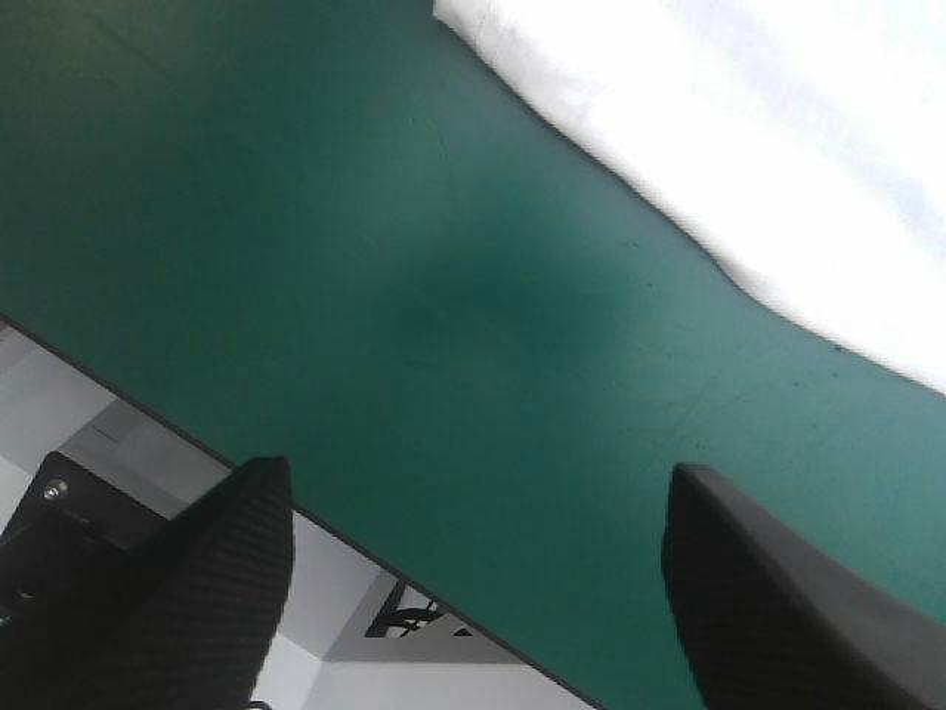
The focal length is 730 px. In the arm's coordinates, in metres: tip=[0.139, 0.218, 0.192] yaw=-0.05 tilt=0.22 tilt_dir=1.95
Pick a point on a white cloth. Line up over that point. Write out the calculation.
White cloth: pixel (779, 124)
Where the gripper would land: (506, 367)
Offset right in the picture ≈ 0.073 m
Offset up in the picture ≈ 0.074 m
Picture right, in the arm's axes = (cos(yaw), sin(yaw)) = (cos(-0.05), sin(-0.05)) = (0.999, -0.050)
Picture up, in the arm's axes = (-sin(yaw), cos(yaw)) = (0.050, 0.999)
Move = offset right × picture right + offset up × picture up = 0.073 × (0.999, -0.050) + 0.074 × (0.050, 0.999) = (0.077, 0.070) m
New position = tip + move = (0.139, 0.218) + (0.077, 0.070) = (0.216, 0.288) m
Distance to move = √(0.077² + 0.070²) = 0.104 m
Lined up to begin with (within 0.02 m)? 0.104 ≥ 0.02, so no
